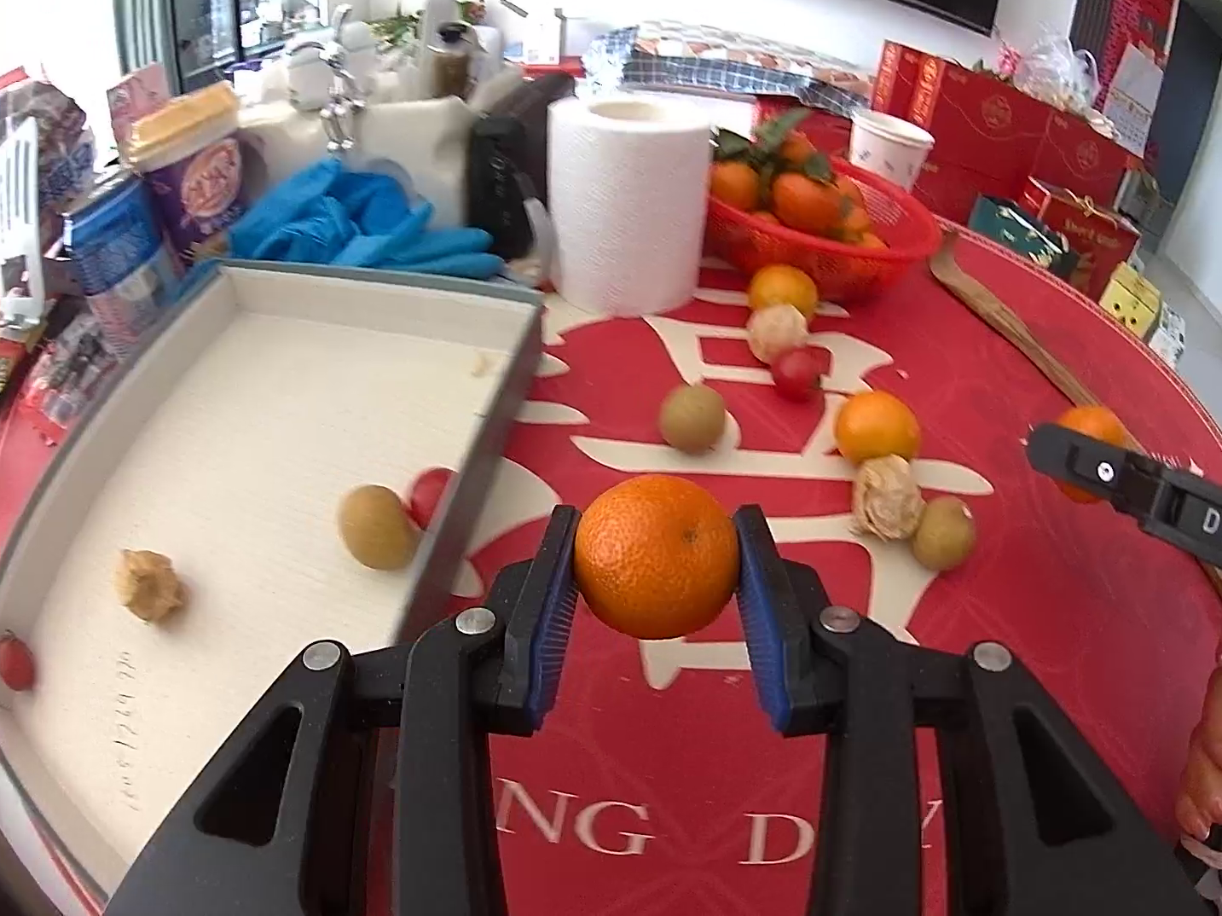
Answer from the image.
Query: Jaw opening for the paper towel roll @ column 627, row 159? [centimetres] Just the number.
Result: 8
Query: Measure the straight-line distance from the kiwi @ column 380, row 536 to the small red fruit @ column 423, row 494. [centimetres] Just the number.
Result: 2
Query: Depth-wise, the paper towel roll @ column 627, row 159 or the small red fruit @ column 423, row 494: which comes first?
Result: small red fruit
